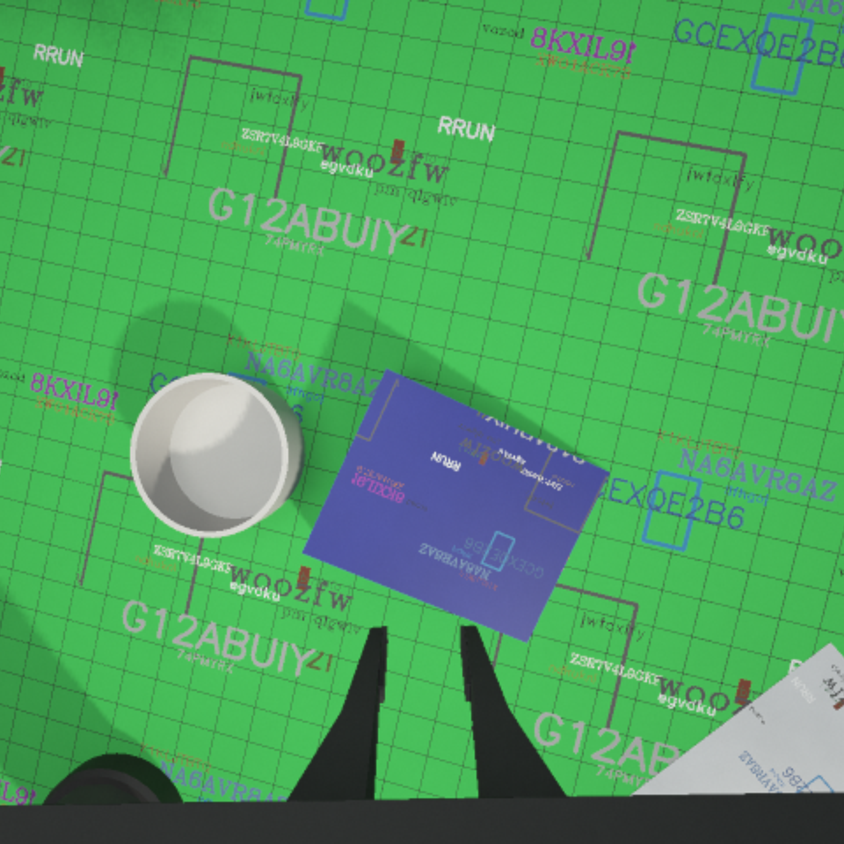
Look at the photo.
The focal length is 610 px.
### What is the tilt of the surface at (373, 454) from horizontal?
approximately 15°

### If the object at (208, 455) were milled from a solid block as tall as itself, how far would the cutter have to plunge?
approximately 0.04 m

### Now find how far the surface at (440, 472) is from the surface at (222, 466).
approximately 0.14 m

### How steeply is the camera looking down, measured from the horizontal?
approximately 84°

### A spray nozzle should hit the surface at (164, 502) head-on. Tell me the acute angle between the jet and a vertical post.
approximately 88°

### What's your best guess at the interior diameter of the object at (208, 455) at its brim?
approximately 0.08 m

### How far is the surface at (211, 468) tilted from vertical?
approximately 90°

